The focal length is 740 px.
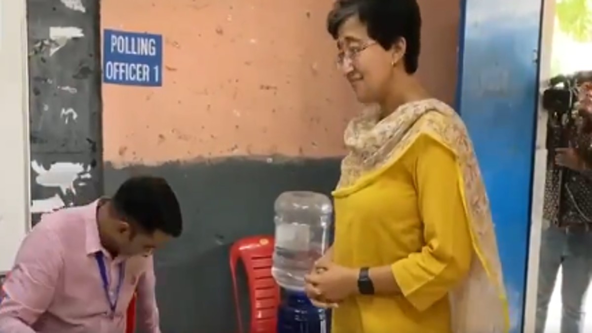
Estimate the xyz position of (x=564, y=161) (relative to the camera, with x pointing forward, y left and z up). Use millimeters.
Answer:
(2994, -1085, 20)

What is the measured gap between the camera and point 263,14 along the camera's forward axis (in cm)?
271

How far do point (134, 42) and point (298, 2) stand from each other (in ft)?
2.26

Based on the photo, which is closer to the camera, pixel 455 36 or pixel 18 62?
pixel 18 62

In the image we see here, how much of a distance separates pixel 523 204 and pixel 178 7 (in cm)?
154

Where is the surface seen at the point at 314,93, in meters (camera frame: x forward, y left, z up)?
(2.89, -0.07, 0.29)

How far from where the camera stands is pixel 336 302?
57.4 inches

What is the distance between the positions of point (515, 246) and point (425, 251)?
5.74 feet

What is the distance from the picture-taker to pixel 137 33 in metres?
2.44

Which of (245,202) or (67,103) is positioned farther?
(245,202)

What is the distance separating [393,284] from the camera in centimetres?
137

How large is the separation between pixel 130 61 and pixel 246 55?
45 cm

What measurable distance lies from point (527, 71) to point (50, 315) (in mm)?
2026

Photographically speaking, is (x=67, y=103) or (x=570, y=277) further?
(x=570, y=277)

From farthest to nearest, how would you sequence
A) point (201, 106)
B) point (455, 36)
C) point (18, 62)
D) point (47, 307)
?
point (455, 36) → point (201, 106) → point (18, 62) → point (47, 307)

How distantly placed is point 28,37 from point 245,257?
1.07m

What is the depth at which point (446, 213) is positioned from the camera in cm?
133

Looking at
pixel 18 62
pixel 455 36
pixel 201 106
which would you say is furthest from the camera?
pixel 455 36

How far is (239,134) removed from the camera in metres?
2.72

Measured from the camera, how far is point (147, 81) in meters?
2.48

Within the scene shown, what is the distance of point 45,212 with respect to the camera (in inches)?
91.2

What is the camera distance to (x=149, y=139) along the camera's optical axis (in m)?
2.51

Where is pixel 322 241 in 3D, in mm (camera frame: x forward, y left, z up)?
(2936, -107, -300)
